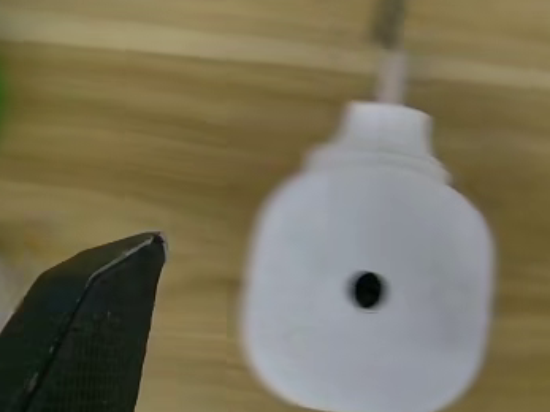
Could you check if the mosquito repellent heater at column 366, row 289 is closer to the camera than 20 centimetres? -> Yes
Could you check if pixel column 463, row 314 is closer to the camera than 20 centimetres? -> Yes
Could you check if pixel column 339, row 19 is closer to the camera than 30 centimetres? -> Yes
